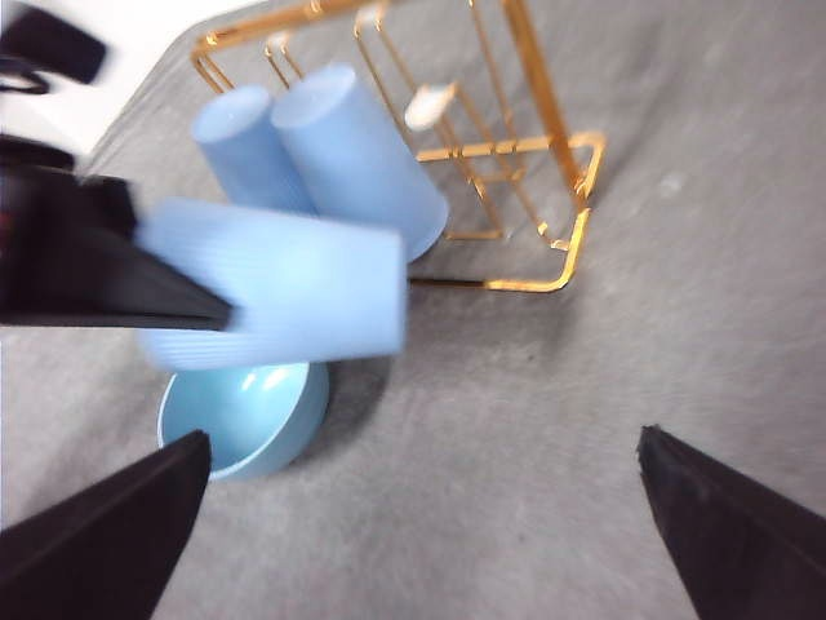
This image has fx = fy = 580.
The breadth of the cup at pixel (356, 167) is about 2.6 inches.
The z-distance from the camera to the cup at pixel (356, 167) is 13.2 inches.
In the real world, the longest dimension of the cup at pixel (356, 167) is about 5.0 inches.
